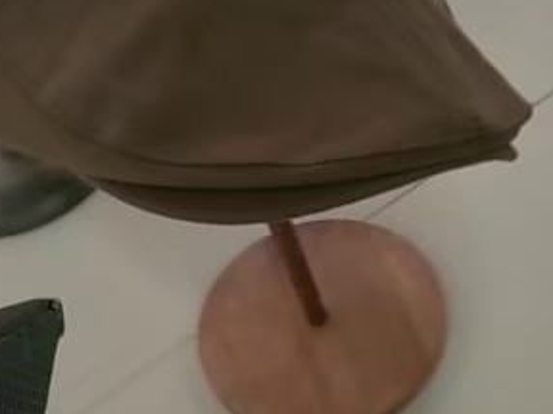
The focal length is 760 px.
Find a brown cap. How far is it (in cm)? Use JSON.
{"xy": [152, 2], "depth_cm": 20.3}
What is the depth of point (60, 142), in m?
0.199
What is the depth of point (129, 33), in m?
0.201
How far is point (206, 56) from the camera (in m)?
0.199
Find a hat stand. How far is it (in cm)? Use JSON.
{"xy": [321, 334], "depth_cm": 41.0}
